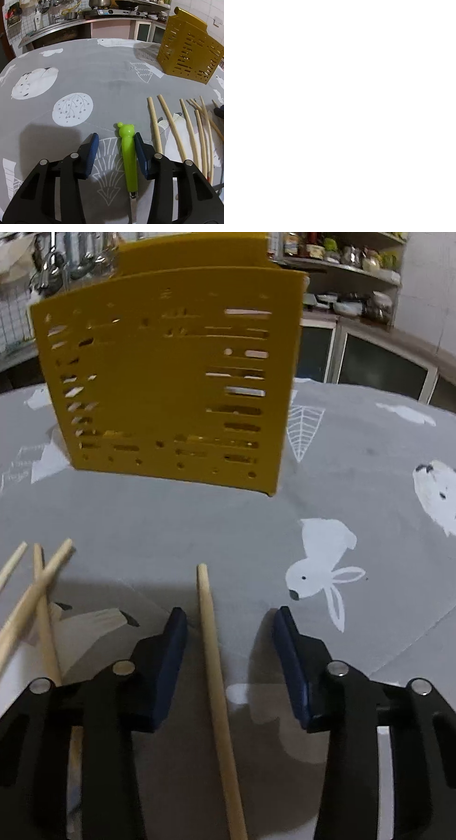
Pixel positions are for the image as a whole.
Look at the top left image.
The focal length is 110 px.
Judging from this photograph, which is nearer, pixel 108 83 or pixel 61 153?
pixel 61 153

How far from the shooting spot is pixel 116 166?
0.105m

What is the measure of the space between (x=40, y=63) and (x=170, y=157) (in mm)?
330

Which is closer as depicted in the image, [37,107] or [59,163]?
[59,163]

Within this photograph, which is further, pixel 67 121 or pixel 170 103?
pixel 170 103

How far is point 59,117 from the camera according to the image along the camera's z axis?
13.4 cm

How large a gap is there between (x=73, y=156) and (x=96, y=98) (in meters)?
0.095

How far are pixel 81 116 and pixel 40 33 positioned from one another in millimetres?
824

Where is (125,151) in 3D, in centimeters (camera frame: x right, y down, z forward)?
(1.4, 4.1, 10.6)

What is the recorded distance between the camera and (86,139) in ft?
0.397

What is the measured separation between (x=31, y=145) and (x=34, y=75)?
15.9cm

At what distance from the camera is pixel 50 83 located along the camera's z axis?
0.555 ft

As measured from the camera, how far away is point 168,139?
12.4 centimetres

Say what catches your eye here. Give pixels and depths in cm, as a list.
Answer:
- green-handled utensil (129,160): 10.1 cm
- grey patterned tablecloth (90,69): 19.2 cm

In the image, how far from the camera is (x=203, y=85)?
20.0cm

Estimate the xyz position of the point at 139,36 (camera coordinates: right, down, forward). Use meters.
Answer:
(0.346, -0.983, 1.107)

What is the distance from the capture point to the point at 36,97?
150mm

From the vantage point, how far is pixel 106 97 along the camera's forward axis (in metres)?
0.156
